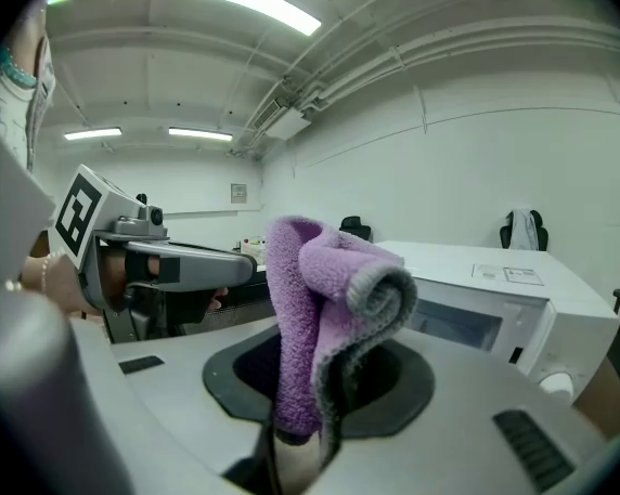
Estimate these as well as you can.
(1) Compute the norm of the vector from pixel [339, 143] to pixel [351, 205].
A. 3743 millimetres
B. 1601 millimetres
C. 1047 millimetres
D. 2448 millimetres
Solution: C.
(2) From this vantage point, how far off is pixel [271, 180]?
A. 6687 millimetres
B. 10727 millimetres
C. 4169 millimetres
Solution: C.
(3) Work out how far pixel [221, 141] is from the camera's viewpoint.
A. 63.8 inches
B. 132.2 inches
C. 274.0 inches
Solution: B.
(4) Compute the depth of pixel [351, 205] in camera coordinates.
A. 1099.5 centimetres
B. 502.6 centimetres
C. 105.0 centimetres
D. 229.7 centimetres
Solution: D.
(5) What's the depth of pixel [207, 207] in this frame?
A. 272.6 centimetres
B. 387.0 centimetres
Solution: B.
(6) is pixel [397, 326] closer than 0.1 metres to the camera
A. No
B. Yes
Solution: B.
